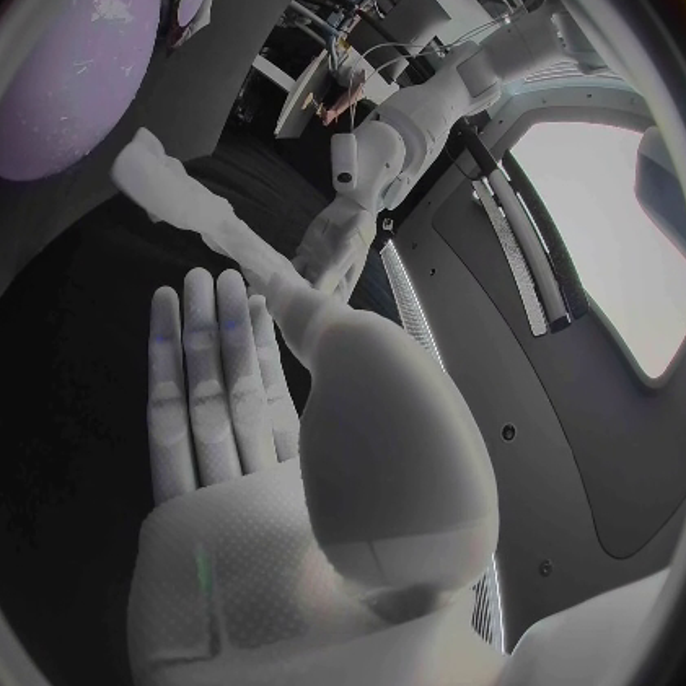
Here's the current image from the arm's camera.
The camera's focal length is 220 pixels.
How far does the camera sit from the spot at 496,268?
58in

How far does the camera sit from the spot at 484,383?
52in

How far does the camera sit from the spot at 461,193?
76in

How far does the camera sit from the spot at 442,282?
75in

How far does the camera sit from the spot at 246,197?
49in

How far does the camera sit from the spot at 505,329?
51in

